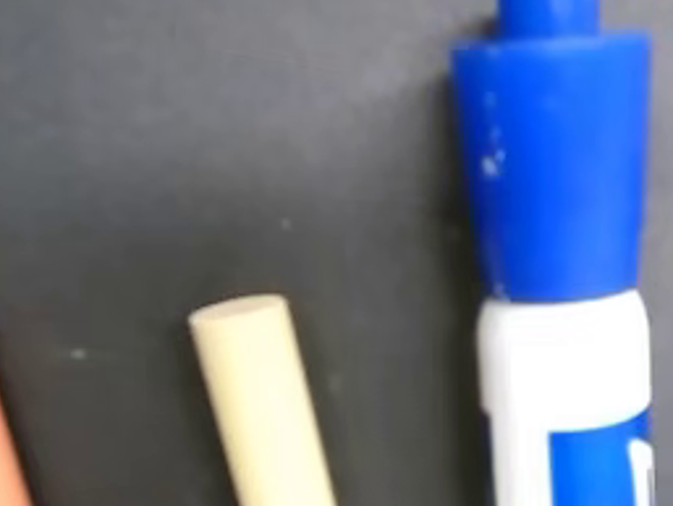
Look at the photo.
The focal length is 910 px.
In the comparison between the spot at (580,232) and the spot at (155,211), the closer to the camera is the spot at (580,232).
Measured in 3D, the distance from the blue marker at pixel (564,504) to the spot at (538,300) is 2.0cm.
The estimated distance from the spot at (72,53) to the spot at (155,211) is 1.7cm.
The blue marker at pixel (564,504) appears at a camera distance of 8.2cm.
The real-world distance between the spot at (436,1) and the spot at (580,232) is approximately 2.9cm.
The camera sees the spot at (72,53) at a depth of 9.9cm.
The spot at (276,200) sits 9.9cm from the camera.
